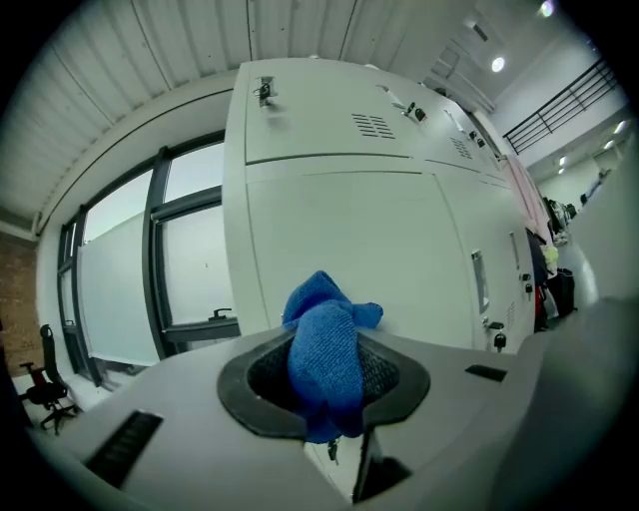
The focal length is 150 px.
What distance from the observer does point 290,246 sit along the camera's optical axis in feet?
0.481

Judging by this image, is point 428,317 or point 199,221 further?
point 199,221

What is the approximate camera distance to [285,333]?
0.293 ft

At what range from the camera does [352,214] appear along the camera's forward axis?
163 millimetres

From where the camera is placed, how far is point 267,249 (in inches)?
5.62

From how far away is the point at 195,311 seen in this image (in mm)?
729

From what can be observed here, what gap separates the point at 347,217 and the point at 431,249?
12.3cm

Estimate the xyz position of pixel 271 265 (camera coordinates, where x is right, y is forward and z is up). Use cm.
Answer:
(-4.7, 14.1, -1.1)

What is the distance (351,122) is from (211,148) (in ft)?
4.558

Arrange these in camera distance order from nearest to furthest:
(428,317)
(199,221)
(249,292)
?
(249,292) → (428,317) → (199,221)

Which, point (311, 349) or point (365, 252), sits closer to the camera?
point (311, 349)

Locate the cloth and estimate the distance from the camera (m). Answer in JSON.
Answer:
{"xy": [326, 358], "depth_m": 0.073}

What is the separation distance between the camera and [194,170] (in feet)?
2.888

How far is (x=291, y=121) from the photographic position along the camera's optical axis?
6.98 inches

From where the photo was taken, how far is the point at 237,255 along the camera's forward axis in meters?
0.137

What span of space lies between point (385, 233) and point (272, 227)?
12.6 cm

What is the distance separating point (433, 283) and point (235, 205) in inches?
10.01

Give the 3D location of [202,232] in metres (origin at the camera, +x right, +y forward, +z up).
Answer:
(-0.725, 0.785, 0.136)
